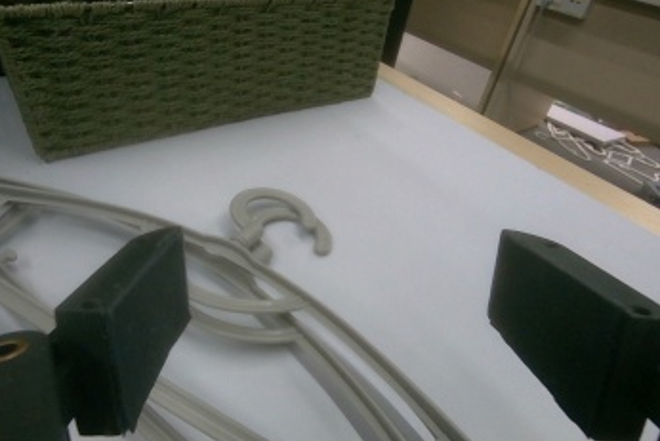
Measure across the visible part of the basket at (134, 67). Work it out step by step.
Physical size ≈ 37.2 cm
Edges: (8, 76), (374, 76)
Apparent size = 374 - 8 = 366 px
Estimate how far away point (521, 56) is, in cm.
162.9
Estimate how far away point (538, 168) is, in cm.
43.1
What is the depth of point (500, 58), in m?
1.683
